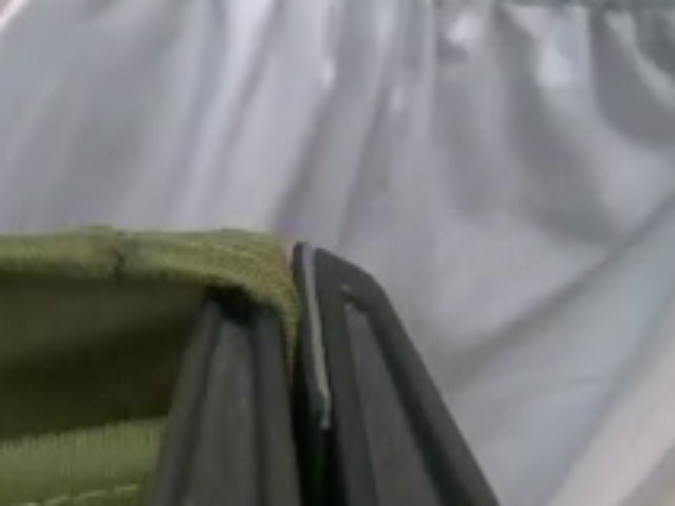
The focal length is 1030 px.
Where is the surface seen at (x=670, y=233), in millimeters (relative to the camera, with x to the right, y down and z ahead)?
(170, -9, 567)

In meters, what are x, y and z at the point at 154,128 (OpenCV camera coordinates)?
(-0.065, -0.044, 0.359)

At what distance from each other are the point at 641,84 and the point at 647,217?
88 millimetres

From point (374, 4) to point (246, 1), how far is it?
0.167 ft

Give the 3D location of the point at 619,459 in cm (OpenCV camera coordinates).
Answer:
(30.5, 23.0, 117.6)

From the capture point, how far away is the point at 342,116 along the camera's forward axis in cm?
38.7

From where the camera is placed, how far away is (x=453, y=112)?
0.431m

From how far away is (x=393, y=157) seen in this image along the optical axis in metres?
0.419

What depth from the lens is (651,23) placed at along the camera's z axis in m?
0.459

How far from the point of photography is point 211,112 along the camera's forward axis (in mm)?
359

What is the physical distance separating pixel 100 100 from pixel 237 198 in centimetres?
6.2

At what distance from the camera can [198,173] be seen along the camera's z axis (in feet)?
1.209

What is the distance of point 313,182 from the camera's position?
39.6 centimetres

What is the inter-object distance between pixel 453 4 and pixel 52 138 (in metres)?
0.160

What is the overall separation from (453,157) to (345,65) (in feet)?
0.277

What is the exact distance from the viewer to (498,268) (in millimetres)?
495

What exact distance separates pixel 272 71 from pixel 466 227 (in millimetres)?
146

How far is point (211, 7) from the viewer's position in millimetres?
346
